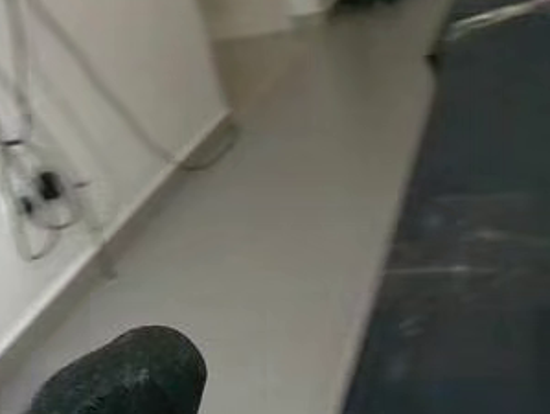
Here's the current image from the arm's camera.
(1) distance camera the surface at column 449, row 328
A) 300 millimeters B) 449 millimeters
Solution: A)
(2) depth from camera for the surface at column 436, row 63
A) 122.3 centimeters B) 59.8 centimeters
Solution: B)
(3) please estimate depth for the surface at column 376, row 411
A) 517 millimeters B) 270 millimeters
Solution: B)
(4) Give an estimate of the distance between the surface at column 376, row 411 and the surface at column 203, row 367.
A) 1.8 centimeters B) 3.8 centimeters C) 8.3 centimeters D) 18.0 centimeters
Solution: D)
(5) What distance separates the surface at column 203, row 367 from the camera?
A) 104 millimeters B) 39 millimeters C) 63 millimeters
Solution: A)
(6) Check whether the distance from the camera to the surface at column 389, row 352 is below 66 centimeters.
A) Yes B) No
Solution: A)
